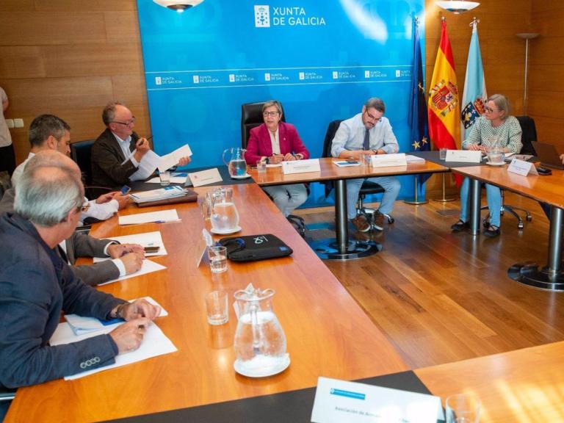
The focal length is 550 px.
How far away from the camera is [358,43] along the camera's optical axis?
5729 millimetres

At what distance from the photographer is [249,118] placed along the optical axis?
486 cm

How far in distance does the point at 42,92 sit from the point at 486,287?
4.25 m

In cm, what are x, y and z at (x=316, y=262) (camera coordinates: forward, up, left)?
(212, -20, -13)

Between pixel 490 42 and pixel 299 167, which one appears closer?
pixel 299 167

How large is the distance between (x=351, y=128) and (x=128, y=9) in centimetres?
239

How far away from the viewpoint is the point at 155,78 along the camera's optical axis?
17.6 feet

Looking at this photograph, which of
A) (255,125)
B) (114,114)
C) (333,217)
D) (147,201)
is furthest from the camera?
(333,217)

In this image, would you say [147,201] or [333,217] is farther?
[333,217]

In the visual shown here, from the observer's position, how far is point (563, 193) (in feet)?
10.2

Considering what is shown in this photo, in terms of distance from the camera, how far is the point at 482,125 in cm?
480

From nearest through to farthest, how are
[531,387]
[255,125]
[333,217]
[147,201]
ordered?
[531,387] → [147,201] → [255,125] → [333,217]

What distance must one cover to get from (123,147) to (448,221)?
3.12m

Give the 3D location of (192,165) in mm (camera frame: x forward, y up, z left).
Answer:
(5701, 472, 923)

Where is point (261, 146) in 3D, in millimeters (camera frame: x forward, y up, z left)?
(4719, 556, 177)

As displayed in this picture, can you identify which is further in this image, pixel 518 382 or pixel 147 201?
pixel 147 201

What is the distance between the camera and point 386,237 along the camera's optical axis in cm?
491

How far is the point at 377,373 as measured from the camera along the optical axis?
1.31m

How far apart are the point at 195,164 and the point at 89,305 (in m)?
4.04

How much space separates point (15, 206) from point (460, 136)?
544cm

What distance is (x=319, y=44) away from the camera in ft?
18.6

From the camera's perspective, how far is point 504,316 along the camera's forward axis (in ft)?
10.6

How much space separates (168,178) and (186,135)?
176cm
